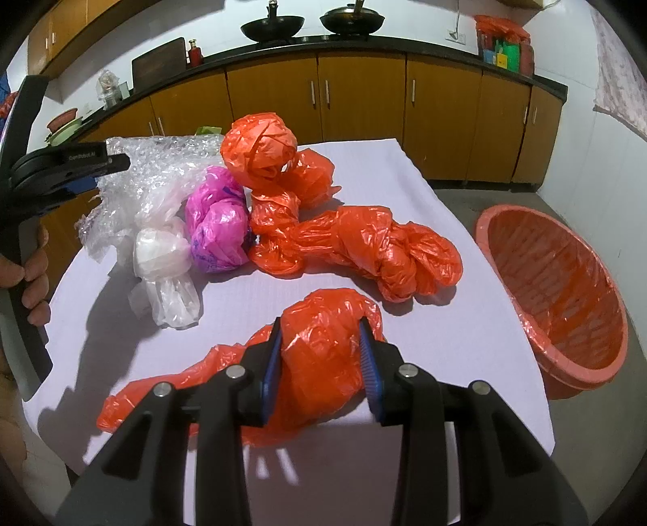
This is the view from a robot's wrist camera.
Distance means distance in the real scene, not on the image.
- distance from pixel (x=301, y=100) to pixel (x=446, y=234)?
- Approx. 0.938 metres
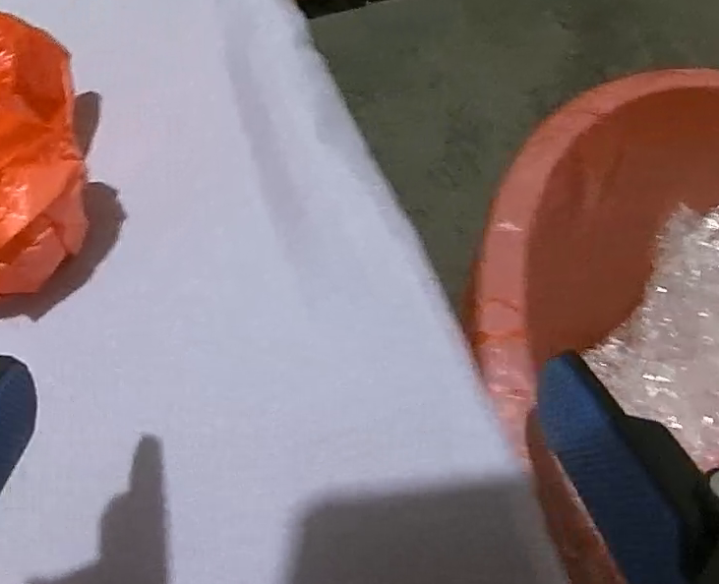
- distance from pixel (x=563, y=384) to pixel (x=300, y=508)?
- Approx. 0.073 metres
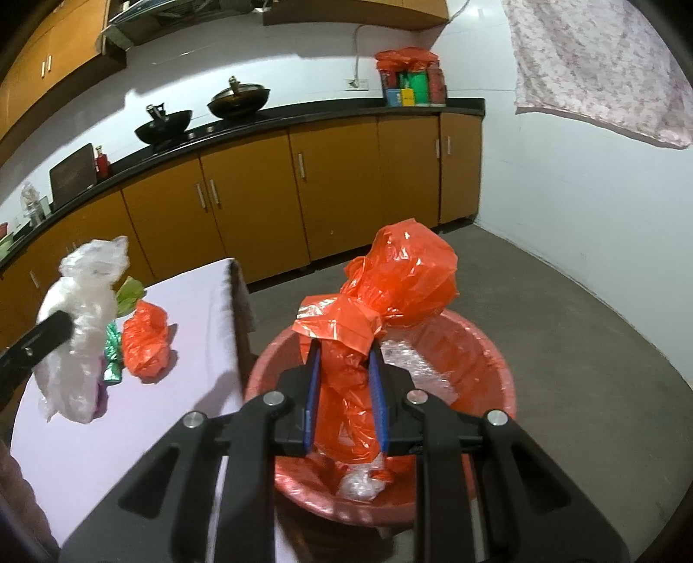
- distance from pixel (x=302, y=192) to pixel (x=294, y=381)?
- Approx. 1.117 metres
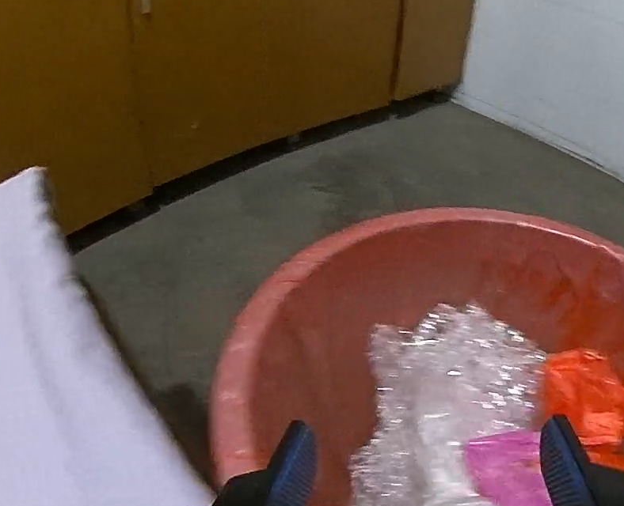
- distance from pixel (x=380, y=46) to pixel (x=187, y=226)?
- Approx. 0.751 metres
